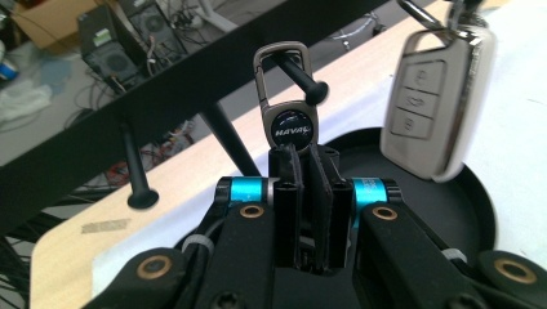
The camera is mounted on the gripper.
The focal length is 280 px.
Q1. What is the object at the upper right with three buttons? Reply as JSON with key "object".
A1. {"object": "car key fob"}

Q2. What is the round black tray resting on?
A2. The round black tray is resting on the table.

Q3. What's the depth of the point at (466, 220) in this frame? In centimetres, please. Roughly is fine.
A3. 22 cm

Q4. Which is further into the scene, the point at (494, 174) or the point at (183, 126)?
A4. The point at (183, 126)

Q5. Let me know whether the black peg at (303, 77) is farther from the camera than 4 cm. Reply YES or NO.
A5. YES

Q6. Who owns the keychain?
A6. Can't tell from the photo.

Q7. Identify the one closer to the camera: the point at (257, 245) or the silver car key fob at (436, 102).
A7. The point at (257, 245)

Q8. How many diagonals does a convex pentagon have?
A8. A convex pentagon has five diagonals.

